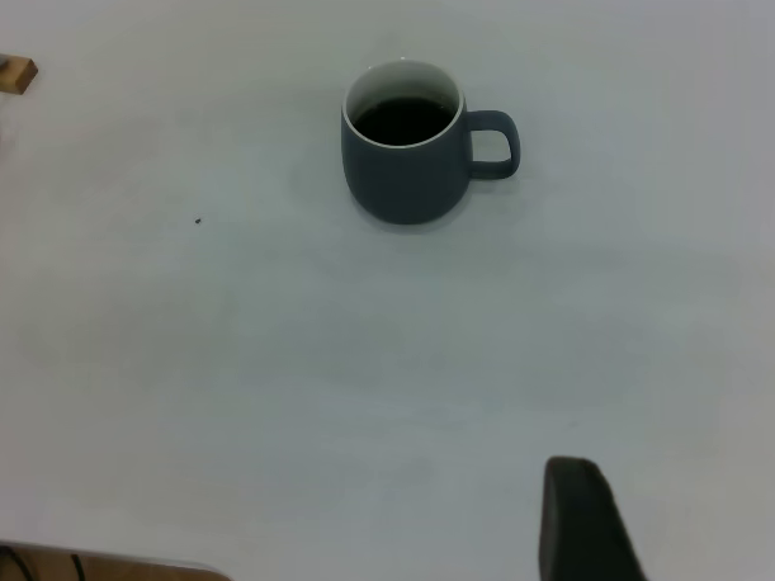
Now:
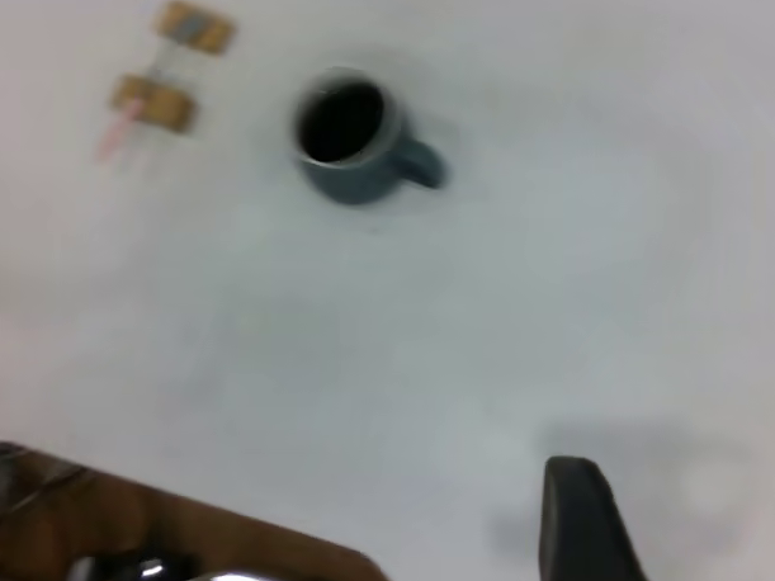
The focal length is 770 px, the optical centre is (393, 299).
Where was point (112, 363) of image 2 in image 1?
out of view
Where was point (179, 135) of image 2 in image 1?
out of view
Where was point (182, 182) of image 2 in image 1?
out of view
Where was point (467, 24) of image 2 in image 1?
out of view
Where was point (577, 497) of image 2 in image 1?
on the gripper
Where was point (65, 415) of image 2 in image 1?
out of view
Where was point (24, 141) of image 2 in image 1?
out of view
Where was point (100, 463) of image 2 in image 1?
out of view
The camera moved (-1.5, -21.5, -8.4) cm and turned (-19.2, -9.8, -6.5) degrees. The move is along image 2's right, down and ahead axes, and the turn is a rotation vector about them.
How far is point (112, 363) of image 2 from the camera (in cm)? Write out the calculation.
Match in image 1: out of view, so can't triangulate
Depth by eye ≈ 55.8 cm
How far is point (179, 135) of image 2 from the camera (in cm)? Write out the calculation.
Match in image 1: out of view, so can't triangulate
Depth by eye ≈ 58.9 cm
